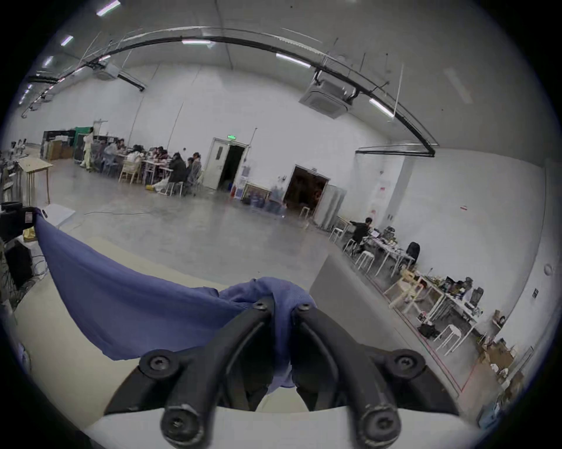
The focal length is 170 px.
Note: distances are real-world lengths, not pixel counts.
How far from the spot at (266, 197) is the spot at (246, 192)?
~2.5 ft.
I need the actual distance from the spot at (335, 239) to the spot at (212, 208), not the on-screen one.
~13.7 ft.
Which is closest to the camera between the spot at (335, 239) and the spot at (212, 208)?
The spot at (212, 208).
